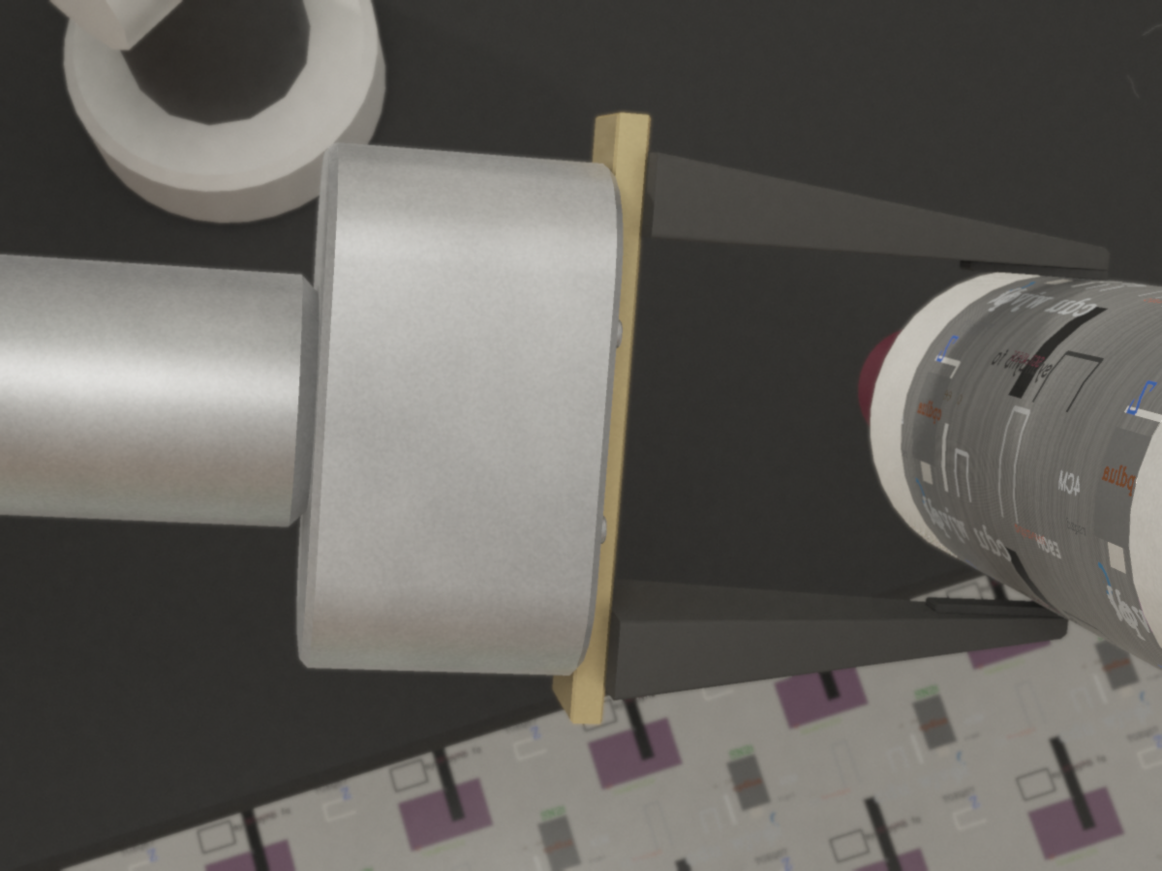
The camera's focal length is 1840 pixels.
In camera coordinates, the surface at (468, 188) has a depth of 30.4 centimetres.
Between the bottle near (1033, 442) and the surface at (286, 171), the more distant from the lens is the surface at (286, 171).
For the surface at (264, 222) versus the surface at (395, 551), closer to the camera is the surface at (395, 551).
